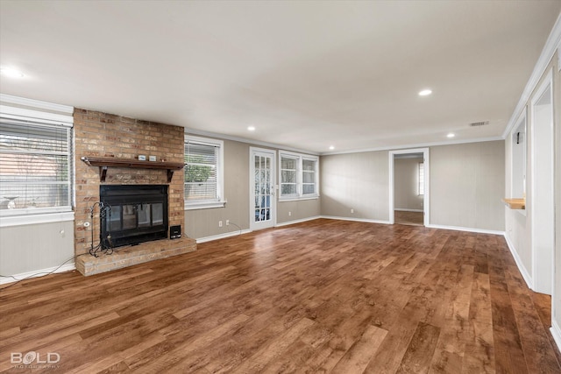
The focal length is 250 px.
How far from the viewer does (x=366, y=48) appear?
82.2 inches

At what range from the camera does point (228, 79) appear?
2.70 metres

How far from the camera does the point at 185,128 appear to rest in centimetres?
500

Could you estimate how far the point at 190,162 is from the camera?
17.1ft

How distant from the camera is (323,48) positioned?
2088 millimetres

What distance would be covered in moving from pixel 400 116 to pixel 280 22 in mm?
3100

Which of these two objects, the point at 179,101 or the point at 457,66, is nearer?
the point at 457,66

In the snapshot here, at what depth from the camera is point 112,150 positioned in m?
4.02

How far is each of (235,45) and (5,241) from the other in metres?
3.82

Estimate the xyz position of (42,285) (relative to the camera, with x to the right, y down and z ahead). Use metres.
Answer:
(-2.94, 1.21, 3.09)

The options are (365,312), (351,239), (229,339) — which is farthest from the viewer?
(351,239)

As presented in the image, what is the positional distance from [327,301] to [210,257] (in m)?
2.31

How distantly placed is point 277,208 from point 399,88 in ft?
15.9

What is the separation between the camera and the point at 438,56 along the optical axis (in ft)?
7.30

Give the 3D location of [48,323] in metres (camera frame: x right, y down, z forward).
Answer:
(-2.07, 1.22, 2.23)

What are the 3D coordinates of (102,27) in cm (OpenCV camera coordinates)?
(-127, -115, 180)

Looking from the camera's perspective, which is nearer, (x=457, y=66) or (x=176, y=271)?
(x=457, y=66)

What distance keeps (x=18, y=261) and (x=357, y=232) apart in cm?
611

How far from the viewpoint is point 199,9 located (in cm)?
161

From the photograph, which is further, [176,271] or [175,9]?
[176,271]

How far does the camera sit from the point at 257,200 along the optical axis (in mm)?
6656

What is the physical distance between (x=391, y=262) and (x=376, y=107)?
7.79 feet

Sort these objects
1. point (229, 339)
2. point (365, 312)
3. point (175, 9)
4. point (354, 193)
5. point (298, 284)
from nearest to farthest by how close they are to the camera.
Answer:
point (175, 9)
point (229, 339)
point (365, 312)
point (298, 284)
point (354, 193)
